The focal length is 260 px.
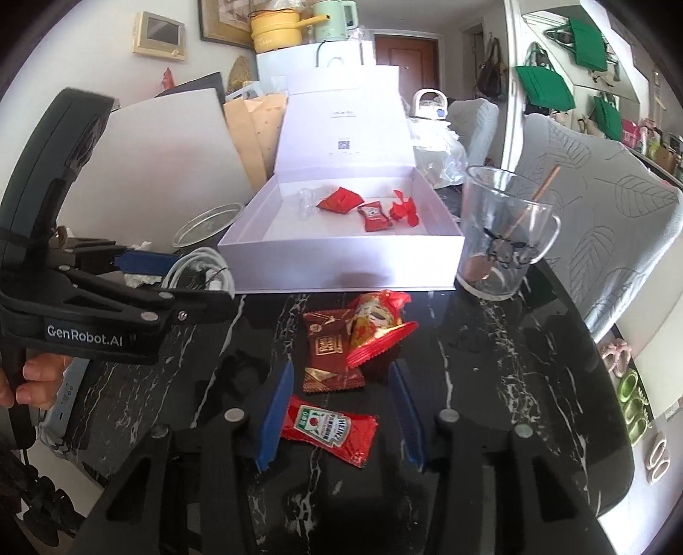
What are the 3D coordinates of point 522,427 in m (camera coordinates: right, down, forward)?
(0.059, 0.043, 0.062)

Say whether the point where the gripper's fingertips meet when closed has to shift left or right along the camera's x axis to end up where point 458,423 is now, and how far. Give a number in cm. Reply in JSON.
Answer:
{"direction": "right", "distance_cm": 3.6}

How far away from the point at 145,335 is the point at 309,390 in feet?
0.395

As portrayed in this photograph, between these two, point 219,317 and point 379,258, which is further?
point 379,258

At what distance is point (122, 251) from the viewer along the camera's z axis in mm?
140

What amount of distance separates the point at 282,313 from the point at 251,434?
16.9 cm

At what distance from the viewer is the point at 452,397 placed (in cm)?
16.2

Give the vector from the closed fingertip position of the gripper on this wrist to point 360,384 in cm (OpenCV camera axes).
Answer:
(1.3, 2.4, 4.3)

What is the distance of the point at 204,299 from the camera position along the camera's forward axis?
12.6 cm

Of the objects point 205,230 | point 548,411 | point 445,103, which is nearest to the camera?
point 548,411

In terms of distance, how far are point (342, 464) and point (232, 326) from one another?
0.154 m

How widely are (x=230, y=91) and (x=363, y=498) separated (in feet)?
2.949

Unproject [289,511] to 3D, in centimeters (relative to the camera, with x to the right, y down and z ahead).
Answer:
(-3.0, 12.7, 11.4)

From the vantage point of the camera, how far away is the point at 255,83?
581 millimetres

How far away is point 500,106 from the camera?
55.39 inches

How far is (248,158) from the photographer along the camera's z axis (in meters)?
0.407

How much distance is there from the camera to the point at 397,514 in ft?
0.358

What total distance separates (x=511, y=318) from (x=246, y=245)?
9.93 inches

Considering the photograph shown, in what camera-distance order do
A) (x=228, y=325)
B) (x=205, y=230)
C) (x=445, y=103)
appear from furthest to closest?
(x=445, y=103)
(x=205, y=230)
(x=228, y=325)

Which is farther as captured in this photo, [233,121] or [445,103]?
[445,103]

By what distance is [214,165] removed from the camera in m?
0.367

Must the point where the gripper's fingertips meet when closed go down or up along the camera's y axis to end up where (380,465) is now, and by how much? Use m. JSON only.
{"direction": "down", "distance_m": 0.067}

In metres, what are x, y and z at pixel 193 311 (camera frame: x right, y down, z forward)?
(-0.073, 0.008, 0.117)

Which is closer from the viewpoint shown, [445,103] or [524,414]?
[524,414]

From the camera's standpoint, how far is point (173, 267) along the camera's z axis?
0.585 feet

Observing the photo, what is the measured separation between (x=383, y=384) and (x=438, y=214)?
194mm

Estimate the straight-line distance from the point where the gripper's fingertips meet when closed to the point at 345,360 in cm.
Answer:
5.2
